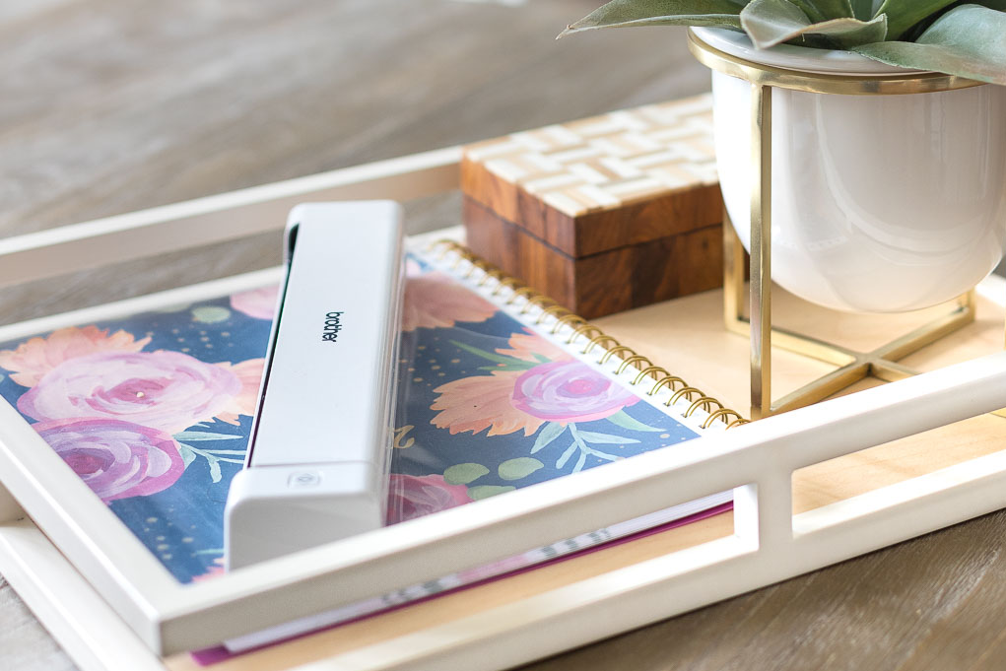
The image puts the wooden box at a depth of 110.2 centimetres.
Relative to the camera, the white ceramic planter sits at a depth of 97.6 centimetres.
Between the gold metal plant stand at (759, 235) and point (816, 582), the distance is 15.1 centimetres.
